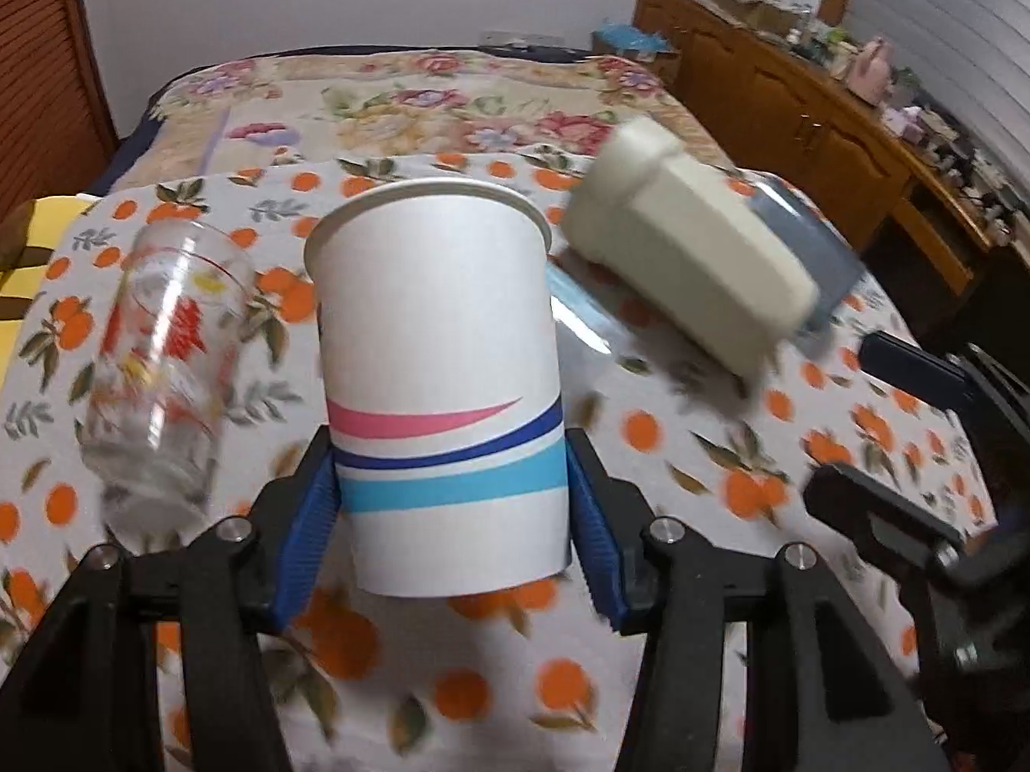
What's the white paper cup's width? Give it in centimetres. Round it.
Approx. 5 centimetres
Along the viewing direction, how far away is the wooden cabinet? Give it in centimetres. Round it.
Approx. 110 centimetres
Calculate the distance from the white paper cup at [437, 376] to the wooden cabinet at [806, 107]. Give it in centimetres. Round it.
Approx. 166 centimetres
